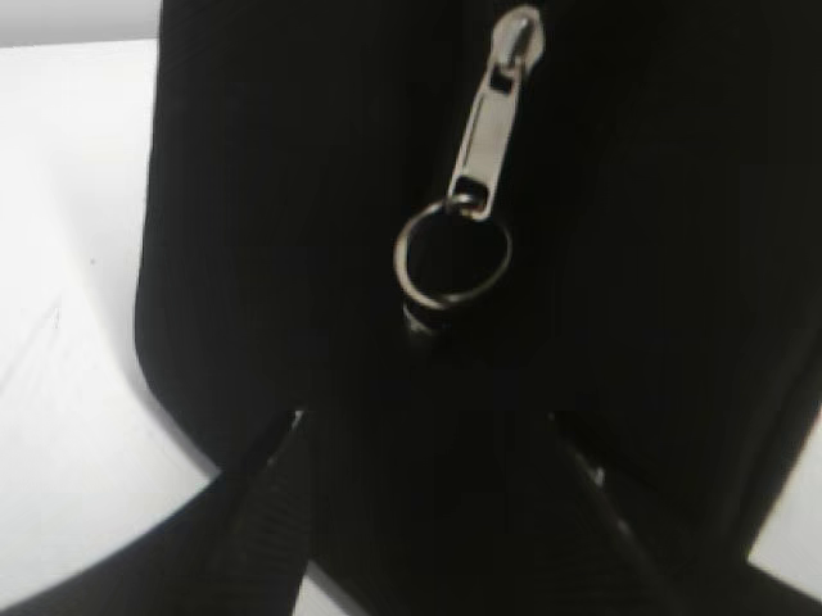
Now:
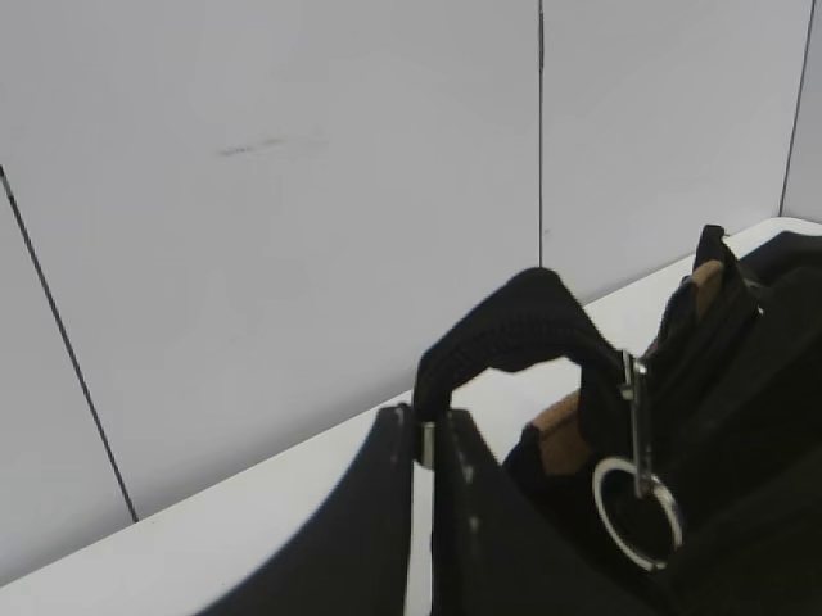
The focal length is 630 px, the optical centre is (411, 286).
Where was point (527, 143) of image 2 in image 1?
out of view
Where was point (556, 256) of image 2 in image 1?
out of view
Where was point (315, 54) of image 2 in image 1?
out of view
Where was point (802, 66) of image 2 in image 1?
out of view
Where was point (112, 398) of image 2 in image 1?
out of view
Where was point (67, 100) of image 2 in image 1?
out of view
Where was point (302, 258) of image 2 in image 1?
out of view
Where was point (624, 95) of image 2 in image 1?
out of view
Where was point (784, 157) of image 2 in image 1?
out of view
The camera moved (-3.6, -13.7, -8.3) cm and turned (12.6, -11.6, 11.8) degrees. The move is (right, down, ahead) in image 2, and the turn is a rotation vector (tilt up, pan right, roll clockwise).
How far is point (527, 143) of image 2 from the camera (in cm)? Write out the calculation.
Match in image 1: out of view, so can't triangulate
Estimated depth ≈ 52.1 cm
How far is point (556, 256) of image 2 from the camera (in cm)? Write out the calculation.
Match in image 1: out of view, so can't triangulate
Estimated depth ≈ 58.6 cm
